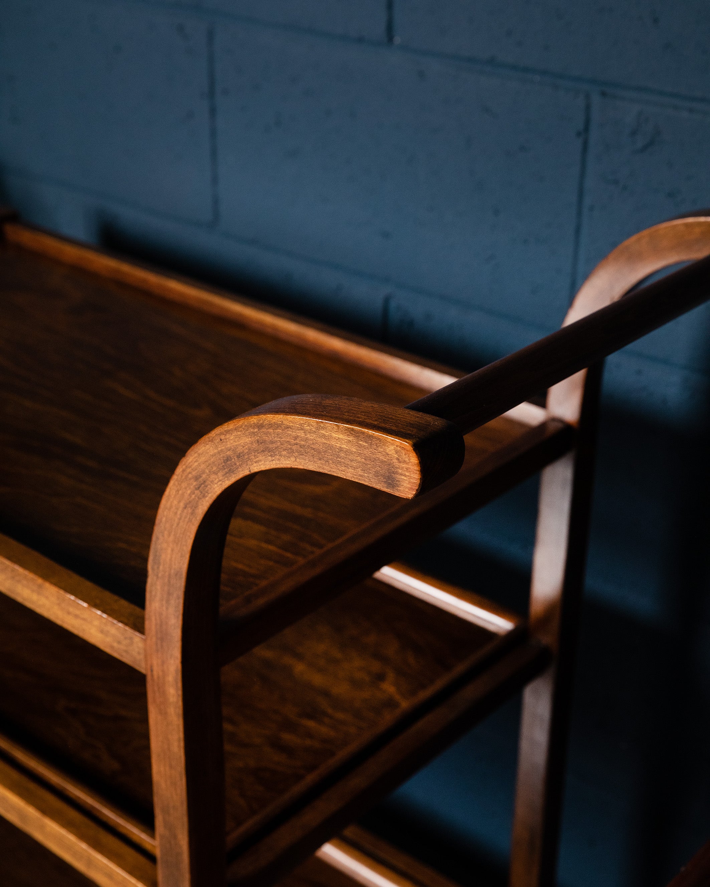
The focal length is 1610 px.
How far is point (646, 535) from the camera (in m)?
1.235
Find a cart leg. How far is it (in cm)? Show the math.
Location: (563, 647)
Edges: (527, 884), (591, 370)
Size in the image = √((591 - 527)² + (884 - 370)²) = 518 px
Physical size ≈ 36.0 cm
Distance = focal length · physical size / size in the image = 1610 · 36.0 / 518 = 111.9 cm
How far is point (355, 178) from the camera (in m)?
1.306
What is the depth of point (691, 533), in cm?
120.8
